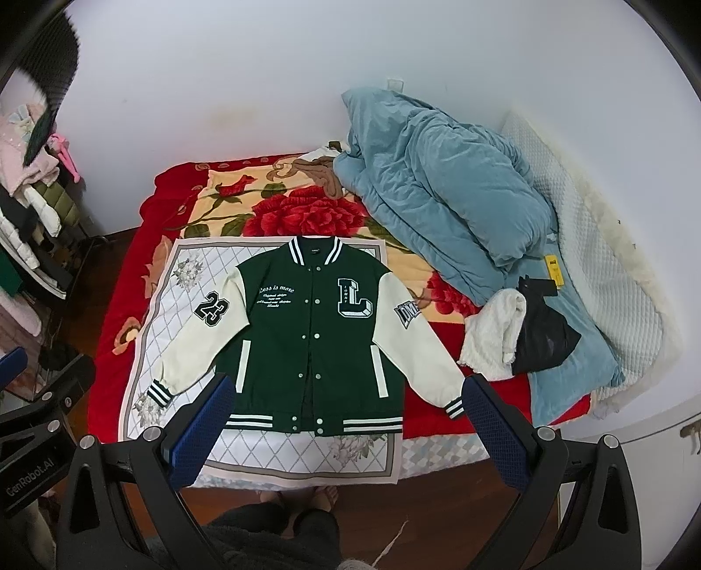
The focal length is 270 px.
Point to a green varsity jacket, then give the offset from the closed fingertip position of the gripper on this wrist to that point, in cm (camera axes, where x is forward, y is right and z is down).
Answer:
(315, 333), offset (58.8, -9.4, 6.0)

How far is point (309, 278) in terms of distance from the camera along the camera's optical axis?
812mm

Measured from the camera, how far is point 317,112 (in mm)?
1005

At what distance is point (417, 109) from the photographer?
0.82 meters

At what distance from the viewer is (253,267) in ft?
2.67

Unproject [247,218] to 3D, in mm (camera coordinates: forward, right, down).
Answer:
(945, -391, -303)

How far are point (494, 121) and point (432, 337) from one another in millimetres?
1183

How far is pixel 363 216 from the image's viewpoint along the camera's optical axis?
0.99 meters

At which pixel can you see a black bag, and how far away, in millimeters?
[543,338], 614 millimeters

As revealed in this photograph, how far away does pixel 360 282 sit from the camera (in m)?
0.80

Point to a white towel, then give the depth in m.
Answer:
(500, 333), 0.659 m

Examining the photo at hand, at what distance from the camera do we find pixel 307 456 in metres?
0.55

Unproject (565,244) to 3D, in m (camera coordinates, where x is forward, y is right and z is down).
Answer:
(0.784, 0.854, -0.209)

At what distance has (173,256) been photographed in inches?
32.35

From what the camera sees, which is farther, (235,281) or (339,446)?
(235,281)

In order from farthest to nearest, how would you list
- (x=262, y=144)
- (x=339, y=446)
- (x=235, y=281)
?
(x=262, y=144) > (x=235, y=281) > (x=339, y=446)

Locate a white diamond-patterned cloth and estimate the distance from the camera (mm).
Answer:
[175, 315], 710 mm

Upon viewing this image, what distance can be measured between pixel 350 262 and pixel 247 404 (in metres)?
0.52

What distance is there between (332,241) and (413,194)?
1.064 feet

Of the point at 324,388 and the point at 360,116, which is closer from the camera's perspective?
the point at 324,388

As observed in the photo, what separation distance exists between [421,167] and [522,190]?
1.142 feet
